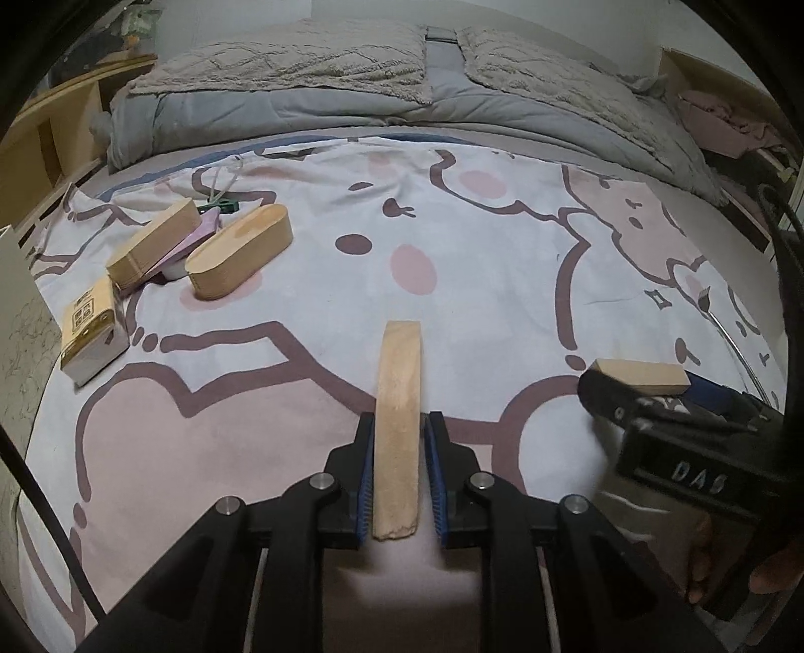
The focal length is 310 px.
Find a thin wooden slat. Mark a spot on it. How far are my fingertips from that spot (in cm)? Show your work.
Where the fingertips would meet: at (398, 425), depth: about 13.1 cm
Thin wooden slat: at (400, 427), depth: about 11.3 cm
Ahead = object depth - fingertip depth = 11.3 - 13.1 = -1.8 cm
Right of the fingertips: about 0.1 cm
Down from the fingertips: about -0.4 cm
Total distance = sqrt(ahead^2 + right^2 + down^2) = sqrt((-1.8)^2 + 0.1^2 + (-0.4)^2) = 1.8 cm
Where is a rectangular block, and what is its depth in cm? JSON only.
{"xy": [151, 246], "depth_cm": 16.4}
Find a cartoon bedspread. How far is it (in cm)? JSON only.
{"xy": [478, 261], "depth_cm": 19.9}
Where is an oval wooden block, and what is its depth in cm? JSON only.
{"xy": [241, 251], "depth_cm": 17.2}
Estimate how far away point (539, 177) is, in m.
0.294
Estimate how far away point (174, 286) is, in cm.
17.5
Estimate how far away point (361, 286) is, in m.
0.176
